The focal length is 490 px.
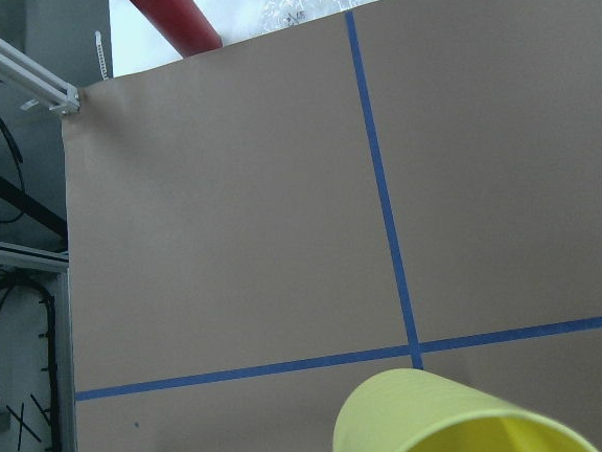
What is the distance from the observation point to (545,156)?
1.593 ft

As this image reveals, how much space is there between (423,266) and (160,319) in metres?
0.300

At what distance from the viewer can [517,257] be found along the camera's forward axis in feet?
1.549

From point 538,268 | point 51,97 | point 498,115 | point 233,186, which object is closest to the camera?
point 538,268

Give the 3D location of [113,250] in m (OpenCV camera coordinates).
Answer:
(-0.227, 0.030, 0.592)

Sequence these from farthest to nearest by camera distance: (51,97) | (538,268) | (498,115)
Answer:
(51,97) → (498,115) → (538,268)

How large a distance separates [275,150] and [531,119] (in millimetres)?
275

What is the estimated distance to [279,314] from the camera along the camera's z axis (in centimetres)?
52.3

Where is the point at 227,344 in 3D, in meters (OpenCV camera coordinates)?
(-0.080, 0.130, 0.531)

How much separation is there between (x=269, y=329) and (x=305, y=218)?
4.99 inches

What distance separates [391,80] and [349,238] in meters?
0.184

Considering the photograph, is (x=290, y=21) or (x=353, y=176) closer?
(x=353, y=176)

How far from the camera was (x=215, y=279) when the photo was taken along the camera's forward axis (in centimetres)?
55.0

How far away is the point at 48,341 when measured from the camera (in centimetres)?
141.1

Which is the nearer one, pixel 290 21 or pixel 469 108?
pixel 469 108

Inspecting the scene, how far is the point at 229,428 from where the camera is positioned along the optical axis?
20.12 inches

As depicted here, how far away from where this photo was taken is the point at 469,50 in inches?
20.80

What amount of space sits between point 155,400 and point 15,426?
1.139m

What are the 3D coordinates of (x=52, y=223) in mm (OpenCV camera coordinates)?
(-762, -8, 1503)

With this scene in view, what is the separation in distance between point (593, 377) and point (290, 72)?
44.7 cm

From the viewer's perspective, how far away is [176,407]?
531 mm

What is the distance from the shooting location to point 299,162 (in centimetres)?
55.3
